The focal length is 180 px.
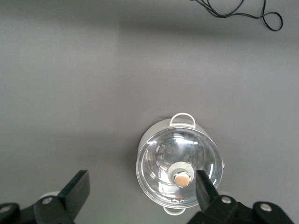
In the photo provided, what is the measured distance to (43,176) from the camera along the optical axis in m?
0.646

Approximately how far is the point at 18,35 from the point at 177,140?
0.619 meters

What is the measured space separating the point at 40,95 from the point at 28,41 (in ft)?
0.582

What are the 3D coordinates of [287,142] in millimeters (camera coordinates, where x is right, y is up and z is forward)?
(478, -104, 624)

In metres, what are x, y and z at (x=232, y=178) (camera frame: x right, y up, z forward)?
(0.291, -0.239, 0.645)

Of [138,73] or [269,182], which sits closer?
[138,73]

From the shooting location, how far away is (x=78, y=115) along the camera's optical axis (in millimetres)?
613

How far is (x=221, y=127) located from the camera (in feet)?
2.025

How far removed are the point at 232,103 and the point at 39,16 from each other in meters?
0.686

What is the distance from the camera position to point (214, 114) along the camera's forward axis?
61.0 centimetres

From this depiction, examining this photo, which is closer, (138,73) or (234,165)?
(138,73)

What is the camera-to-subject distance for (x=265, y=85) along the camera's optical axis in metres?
0.596

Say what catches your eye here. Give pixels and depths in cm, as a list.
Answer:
- stockpot [179, 163]: 46.3 cm

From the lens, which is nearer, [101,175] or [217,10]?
[217,10]

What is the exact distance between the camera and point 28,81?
23.50 inches

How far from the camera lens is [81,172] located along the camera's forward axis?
15.4 cm

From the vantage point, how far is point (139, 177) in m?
0.504

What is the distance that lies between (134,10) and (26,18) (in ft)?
1.119
